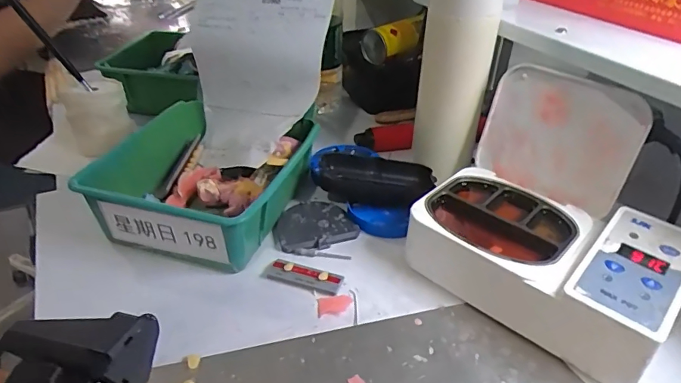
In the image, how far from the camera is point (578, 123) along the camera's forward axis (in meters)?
0.40

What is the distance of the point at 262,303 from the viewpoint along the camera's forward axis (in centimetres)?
36.4

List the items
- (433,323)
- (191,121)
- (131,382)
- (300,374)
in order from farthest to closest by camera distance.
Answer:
(191,121), (433,323), (300,374), (131,382)

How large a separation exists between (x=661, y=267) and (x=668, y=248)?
2.0cm

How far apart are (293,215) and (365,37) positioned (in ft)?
0.93

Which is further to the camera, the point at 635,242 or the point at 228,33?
the point at 228,33

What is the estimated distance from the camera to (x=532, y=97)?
1.380 feet

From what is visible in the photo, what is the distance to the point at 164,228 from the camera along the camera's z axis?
37.3 cm

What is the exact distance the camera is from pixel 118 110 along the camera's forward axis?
0.50m

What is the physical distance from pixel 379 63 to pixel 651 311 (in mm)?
438

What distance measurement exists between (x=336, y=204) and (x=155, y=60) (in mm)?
325

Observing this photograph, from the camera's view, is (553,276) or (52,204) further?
(52,204)

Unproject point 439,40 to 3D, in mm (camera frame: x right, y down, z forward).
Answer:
(88, -135, 419)

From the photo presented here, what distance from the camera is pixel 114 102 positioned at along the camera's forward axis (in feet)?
1.62

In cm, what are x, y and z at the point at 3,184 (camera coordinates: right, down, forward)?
(-62.8, -1.4, 87.8)

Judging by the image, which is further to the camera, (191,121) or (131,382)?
(191,121)

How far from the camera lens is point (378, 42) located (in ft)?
1.99

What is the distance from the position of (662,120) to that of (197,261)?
0.44m

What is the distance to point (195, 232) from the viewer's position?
36.5cm

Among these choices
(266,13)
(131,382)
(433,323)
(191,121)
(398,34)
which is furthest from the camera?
(398,34)

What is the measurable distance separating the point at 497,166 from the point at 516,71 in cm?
8.9

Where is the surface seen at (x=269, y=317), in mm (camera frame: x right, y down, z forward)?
(-53, 94, 353)

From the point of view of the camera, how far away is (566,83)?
0.40 meters
